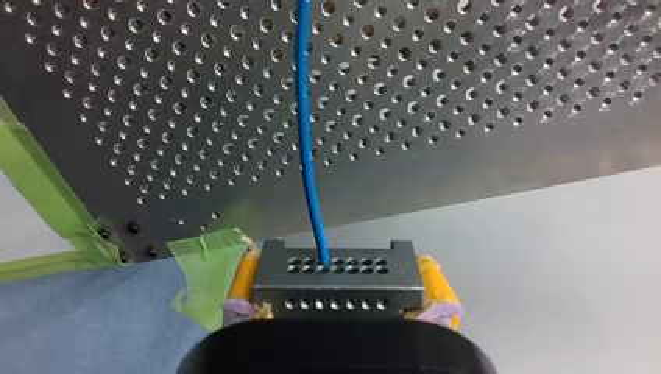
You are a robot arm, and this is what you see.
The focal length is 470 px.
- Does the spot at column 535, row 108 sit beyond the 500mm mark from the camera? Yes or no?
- no
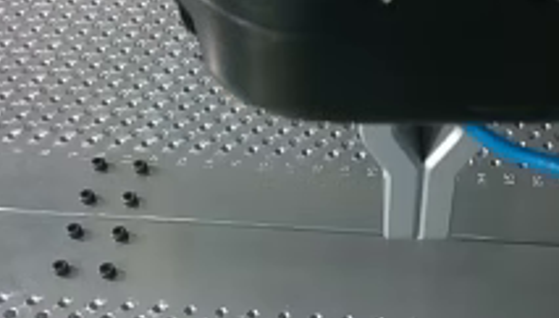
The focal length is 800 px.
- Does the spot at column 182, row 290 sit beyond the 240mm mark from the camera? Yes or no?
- yes
